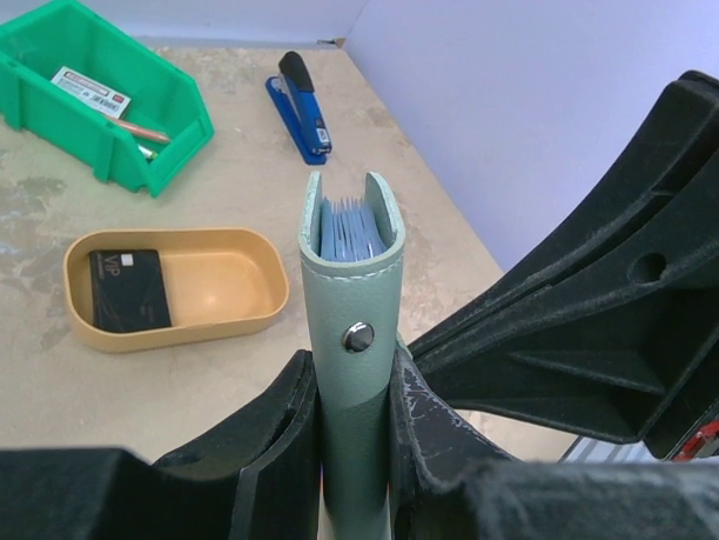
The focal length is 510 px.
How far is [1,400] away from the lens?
38.2cm

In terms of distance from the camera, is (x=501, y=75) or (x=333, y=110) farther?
(x=333, y=110)

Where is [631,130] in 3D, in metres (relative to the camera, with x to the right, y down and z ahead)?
(0.335, -0.172, 0.602)

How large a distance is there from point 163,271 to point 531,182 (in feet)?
1.65

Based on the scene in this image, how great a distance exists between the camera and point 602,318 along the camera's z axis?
142 millimetres

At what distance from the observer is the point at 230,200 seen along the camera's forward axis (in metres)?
0.58

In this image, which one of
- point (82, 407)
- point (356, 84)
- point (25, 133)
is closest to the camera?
point (82, 407)

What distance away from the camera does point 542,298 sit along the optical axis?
139mm

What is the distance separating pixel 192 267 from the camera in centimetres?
50.6

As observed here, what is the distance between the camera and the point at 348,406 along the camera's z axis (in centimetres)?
9.7

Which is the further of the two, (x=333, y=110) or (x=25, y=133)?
(x=333, y=110)

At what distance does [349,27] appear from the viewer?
871mm

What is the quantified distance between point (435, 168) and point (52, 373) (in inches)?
23.92

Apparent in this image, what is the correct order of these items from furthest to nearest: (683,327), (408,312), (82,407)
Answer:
(408,312)
(82,407)
(683,327)

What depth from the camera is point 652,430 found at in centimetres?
15.3

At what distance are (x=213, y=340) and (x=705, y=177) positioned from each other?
1.435 feet

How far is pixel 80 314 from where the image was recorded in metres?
0.42

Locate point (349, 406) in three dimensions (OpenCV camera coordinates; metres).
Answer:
(-0.002, 0.026, 0.096)

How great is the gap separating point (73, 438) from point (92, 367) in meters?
0.06

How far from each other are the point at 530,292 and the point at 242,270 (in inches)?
16.74

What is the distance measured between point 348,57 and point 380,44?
0.231 feet

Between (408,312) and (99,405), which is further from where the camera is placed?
(408,312)

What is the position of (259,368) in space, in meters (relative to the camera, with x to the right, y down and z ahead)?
(-0.096, 0.095, 0.491)
